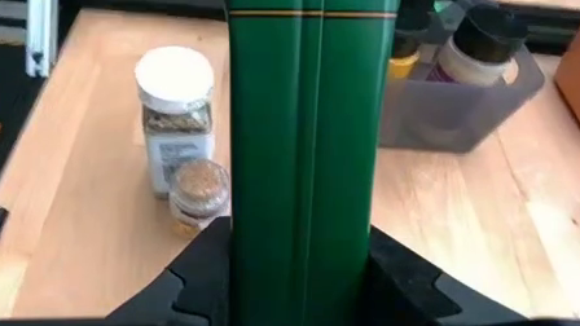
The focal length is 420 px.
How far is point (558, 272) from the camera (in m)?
0.309
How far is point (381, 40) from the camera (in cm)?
6.9
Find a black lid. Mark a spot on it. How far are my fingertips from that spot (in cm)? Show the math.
Where the fingertips would meet: at (293, 233), depth ≈ 10.9 cm
Black lid: at (490, 35), depth ≈ 29.2 cm
Forward = object depth - fingertip depth = 29.2 - 10.9 = 18.3 cm
Right of the fingertips ≈ 15.5 cm
Down from the fingertips ≈ -10.7 cm
Total distance = sqrt(forward^2 + right^2 + down^2) = sqrt(18.3^2 + 15.5^2 + (-10.7)^2) = 26.3 cm
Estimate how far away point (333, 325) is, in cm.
8.4
